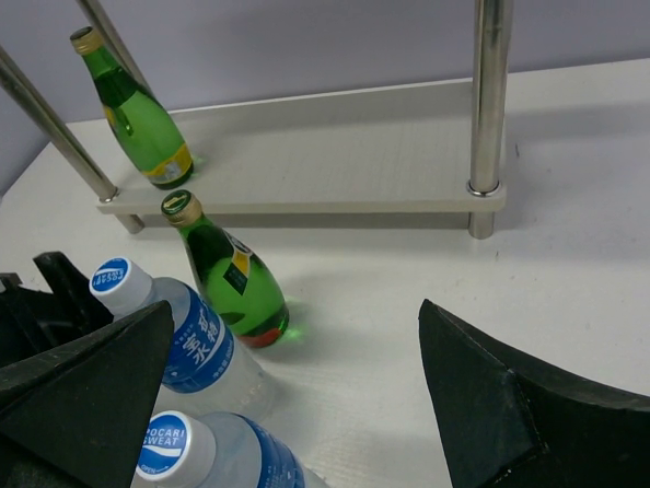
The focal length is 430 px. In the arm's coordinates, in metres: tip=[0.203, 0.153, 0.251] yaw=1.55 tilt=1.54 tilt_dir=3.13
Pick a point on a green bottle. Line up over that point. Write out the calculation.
Green bottle: pixel (235, 281)
Going straight down, the gripper lands at: (392, 471)
Gap right in the image ≈ -0.103 m
Gap up in the image ≈ 0.130 m
Image right, in the arm's axes = (cos(yaw), sin(yaw)) = (cos(1.55), sin(1.55)) = (0.021, 1.000)
Image up, in the arm's axes = (-sin(yaw), cos(yaw)) = (-1.000, 0.021)
Move = gap right × image right + gap up × image up = -0.103 × (0.021, 1.000) + 0.130 × (-1.000, 0.021) = (-0.132, -0.100) m
Target = tip + move = (0.203, 0.153) + (-0.132, -0.100) = (0.071, 0.053) m
Distance to move = √((-0.132)² + (-0.100)²) = 0.166 m
Lined up before moving (within 0.02 m)? 0.166 ≥ 0.02, so no
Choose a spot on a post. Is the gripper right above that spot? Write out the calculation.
Post: pixel (498, 54)
Going straight down, the gripper lands at: (392, 471)
Gap right in the image ≈ 0.125 m
Gap up in the image ≈ 0.223 m
Image right, in the arm's axes = (cos(yaw), sin(yaw)) = (cos(1.55), sin(1.55)) = (0.021, 1.000)
Image up, in the arm's axes = (-sin(yaw), cos(yaw)) = (-1.000, 0.021)
Move = gap right × image right + gap up × image up = 0.125 × (0.021, 1.000) + 0.223 × (-1.000, 0.021) = (-0.220, 0.130) m
Target = tip + move = (0.203, 0.153) + (-0.220, 0.130) = (-0.017, 0.283) m
Distance to move = √((-0.220)² + 0.130²) = 0.256 m
Lined up (within 0.02 m)? 0.256 ≥ 0.02, so no
